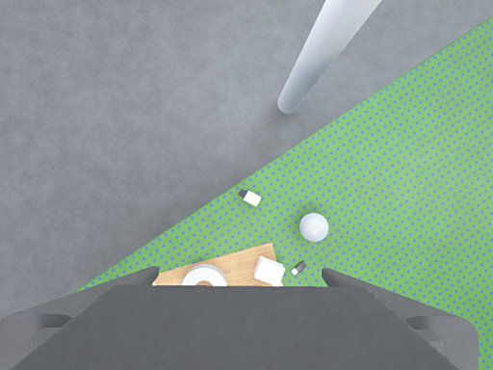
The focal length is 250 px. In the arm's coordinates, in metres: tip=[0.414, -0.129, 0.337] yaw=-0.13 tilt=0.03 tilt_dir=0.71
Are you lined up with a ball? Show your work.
Ball: pixel (314, 226)
Going straight down, the gripper lands at: (238, 219)
Offset right in the picture ≈ 0.109 m
Offset up in the picture ≈ -0.004 m
Picture right, in the arm's axes = (cos(yaw), sin(yaw)) = (cos(-0.13), sin(-0.13)) = (0.992, -0.130)
Picture up, in the arm's axes = (-sin(yaw), cos(yaw)) = (0.130, 0.992)
Move = offset right * picture right + offset up * picture up = 0.109 * (0.992, -0.130) + (-0.004) * (0.130, 0.992) = (0.108, -0.018) m
Goal = tip + move = (0.414, -0.129) + (0.108, -0.018) = (0.522, -0.147) m
Length of the move = sqrt(0.108^2 + (-0.018)^2) = 0.109 m
Lined up (within 0.02 m)? 0.109 >= 0.02, so no
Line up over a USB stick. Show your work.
USB stick: pixel (249, 197)
Going straight down, the gripper lands at: (238, 219)
Offset right in the picture ≈ 0.017 m
Offset up in the picture ≈ 0.037 m
Picture right, in the arm's axes = (cos(yaw), sin(yaw)) = (cos(-0.13), sin(-0.13)) = (0.992, -0.130)
Picture up, in the arm's axes = (-sin(yaw), cos(yaw)) = (0.130, 0.992)
Move = offset right * picture right + offset up * picture up = 0.017 * (0.992, -0.130) + 0.037 * (0.130, 0.992) = (0.022, 0.034) m
Goal = tip + move = (0.414, -0.129) + (0.022, 0.034) = (0.436, -0.095) m
Length of the move = sqrt(0.022^2 + 0.034^2) = 0.040 m
Lined up to begin with (within 0.02 m)? 0.040 >= 0.02, so no
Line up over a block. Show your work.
Block: pixel (269, 271)
Going straight down, the gripper lands at: (238, 219)
Offset right in the picture ≈ 0.048 m
Offset up in the picture ≈ -0.073 m
Picture right, in the arm's axes = (cos(yaw), sin(yaw)) = (cos(-0.13), sin(-0.13)) = (0.992, -0.130)
Picture up, in the arm's axes = (-sin(yaw), cos(yaw)) = (0.130, 0.992)
Move = offset right * picture right + offset up * picture up = 0.048 * (0.992, -0.130) + (-0.073) * (0.130, 0.992) = (0.038, -0.079) m
Goal = tip + move = (0.414, -0.129) + (0.038, -0.079) = (0.452, -0.208) m
Length of the move = sqrt(0.038^2 + (-0.079)^2) = 0.088 m
Lined up to begin with (within 0.02 m)? 0.088 >= 0.02, so no
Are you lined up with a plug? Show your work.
Plug: pixel (298, 267)
Going straight down, the gripper lands at: (238, 219)
Offset right in the picture ≈ 0.097 m
Offset up in the picture ≈ -0.073 m
Picture right, in the arm's axes = (cos(yaw), sin(yaw)) = (cos(-0.13), sin(-0.13)) = (0.992, -0.130)
Picture up, in the arm's axes = (-sin(yaw), cos(yaw)) = (0.130, 0.992)
Move = offset right * picture right + offset up * picture up = 0.097 * (0.992, -0.130) + (-0.073) * (0.130, 0.992) = (0.087, -0.085) m
Goal = tip + move = (0.414, -0.129) + (0.087, -0.085) = (0.501, -0.214) m
Length of the move = sqrt(0.087^2 + (-0.085)^2) = 0.122 m
Lined up (within 0.02 m)? 0.122 >= 0.02, so no
